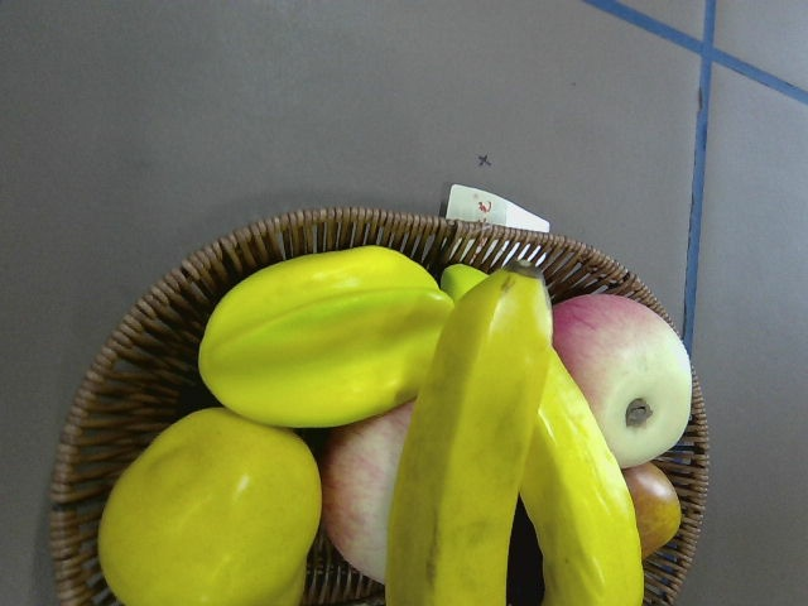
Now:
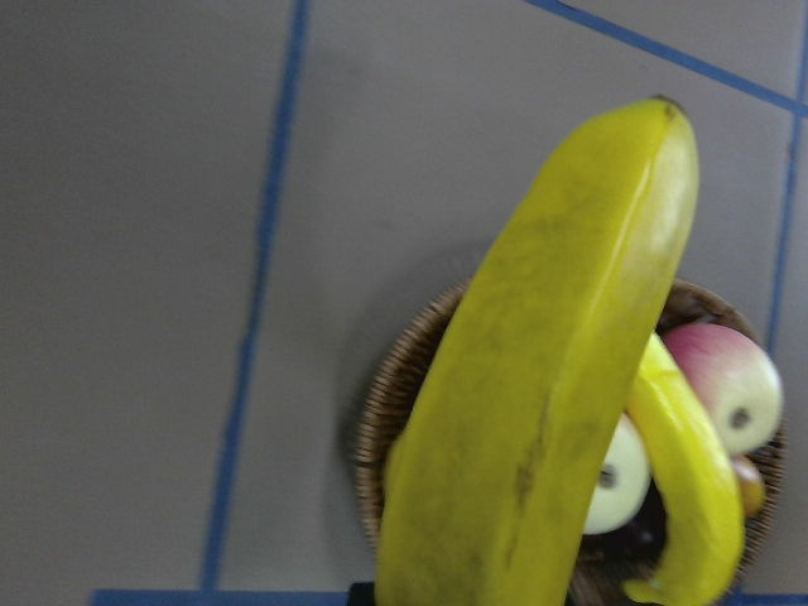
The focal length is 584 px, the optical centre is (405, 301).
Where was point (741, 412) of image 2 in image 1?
[639, 403]
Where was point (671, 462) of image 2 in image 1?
[539, 477]
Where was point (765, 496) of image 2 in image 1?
[686, 518]
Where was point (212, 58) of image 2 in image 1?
out of view
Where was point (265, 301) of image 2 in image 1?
out of view
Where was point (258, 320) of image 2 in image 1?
out of view
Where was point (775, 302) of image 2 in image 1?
[692, 276]
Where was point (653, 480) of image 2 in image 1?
[521, 505]
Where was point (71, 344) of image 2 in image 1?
out of view
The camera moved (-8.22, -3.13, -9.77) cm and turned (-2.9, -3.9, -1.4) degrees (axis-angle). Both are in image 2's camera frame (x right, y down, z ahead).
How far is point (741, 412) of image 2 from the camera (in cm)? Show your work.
In image 1: (639, 403)
Lens distortion: small
Without the rotation = (639, 403) rotated by (2.9, 3.9, 1.4) degrees = (682, 382)
Parallax in x = 682 − 741 = -59 px
Pixels from centre = 682 − 405 = 277 px
Depth = (focal length × move right − pixels from centre × move ahead) ÷ parallax = (584 × (-8.22) − 277 × (-9.77)) ÷ (-59) = (-4800.48 − (-2706.29)) ÷ (-59) = -2094.19 ÷ (-59) = 35.5 cm
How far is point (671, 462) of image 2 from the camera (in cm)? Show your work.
In image 1: (539, 477)
Lens distortion: small
Without the rotation = (539, 477) rotated by (2.9, 3.9, 1.4) degrees = (575, 452)
Parallax in x = 575 − 671 = -96 px
Pixels from centre = 575 − 405 = 170 px
Depth = (focal length × move right − pixels from centre × move ahead) ÷ parallax = (584 × (-8.22) − 170 × (-9.77)) ÷ (-96) = (-4800.48 − (-1660.9)) ÷ (-96) = -3139.58 ÷ (-96) = 32.7 cm
